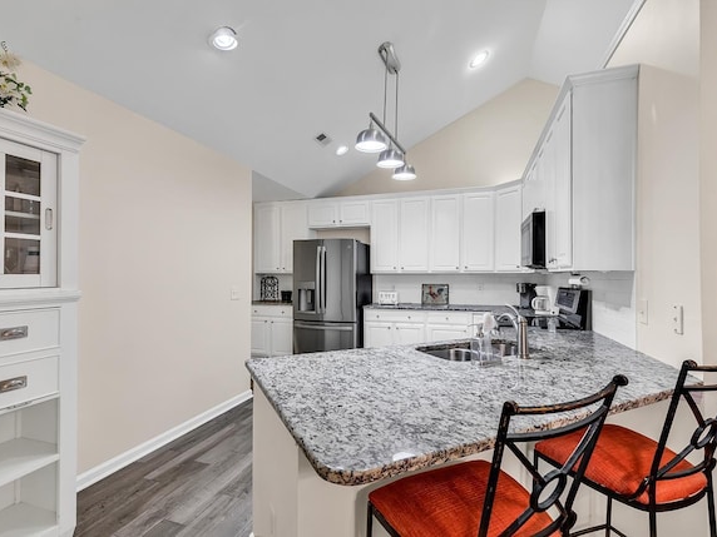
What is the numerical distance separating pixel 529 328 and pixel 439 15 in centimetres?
251

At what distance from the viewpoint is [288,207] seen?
5.52m

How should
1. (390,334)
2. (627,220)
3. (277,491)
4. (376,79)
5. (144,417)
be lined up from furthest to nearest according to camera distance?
(390,334) → (376,79) → (144,417) → (627,220) → (277,491)

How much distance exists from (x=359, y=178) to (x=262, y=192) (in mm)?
1415

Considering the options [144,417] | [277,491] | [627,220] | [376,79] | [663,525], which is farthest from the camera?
[376,79]

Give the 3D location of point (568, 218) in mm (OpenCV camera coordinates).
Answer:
(1191, -284, 2204)

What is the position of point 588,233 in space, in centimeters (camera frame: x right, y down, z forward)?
(125, -19, 212)

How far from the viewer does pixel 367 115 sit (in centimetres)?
398

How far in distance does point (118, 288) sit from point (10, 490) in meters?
1.18

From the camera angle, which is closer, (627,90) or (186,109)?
(627,90)

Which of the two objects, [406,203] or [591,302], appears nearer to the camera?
[591,302]

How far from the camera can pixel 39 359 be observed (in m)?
1.64

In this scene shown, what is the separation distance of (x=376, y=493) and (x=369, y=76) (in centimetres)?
324

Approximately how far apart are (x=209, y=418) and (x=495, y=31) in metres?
4.34

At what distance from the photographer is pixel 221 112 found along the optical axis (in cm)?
298

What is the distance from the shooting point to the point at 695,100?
158cm

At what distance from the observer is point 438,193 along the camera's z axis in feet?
16.4

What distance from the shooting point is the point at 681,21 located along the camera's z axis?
1685mm

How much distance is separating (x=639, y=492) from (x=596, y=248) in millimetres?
1311

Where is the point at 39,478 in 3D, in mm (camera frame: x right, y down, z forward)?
(-1470, 970, 1762)

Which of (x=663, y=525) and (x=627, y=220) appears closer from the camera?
(x=663, y=525)

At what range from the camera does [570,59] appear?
3.90 metres

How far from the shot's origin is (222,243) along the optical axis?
3.56 meters
